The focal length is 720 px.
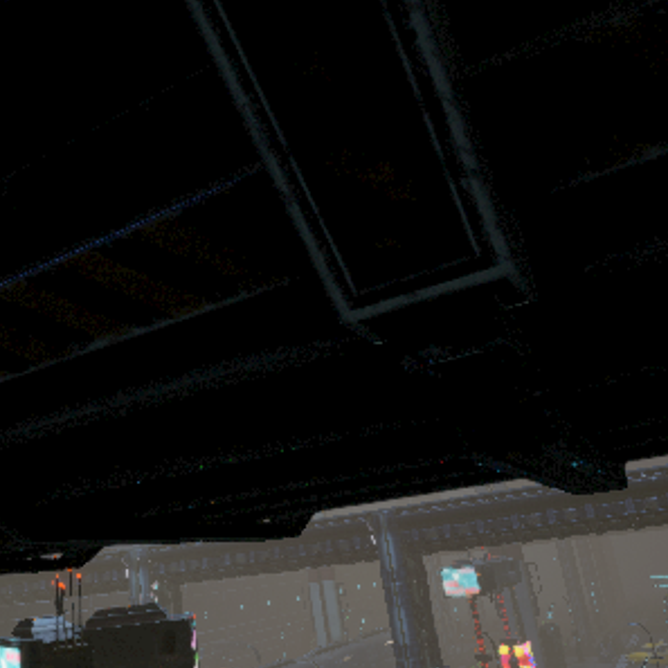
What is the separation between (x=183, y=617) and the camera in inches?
560

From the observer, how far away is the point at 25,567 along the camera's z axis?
332 cm

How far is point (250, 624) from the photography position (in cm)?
6726

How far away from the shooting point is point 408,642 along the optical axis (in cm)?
2968

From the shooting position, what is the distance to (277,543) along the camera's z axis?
32917 mm

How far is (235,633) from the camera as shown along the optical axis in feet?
211

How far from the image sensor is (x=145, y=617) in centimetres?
1360

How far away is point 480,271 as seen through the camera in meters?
0.99
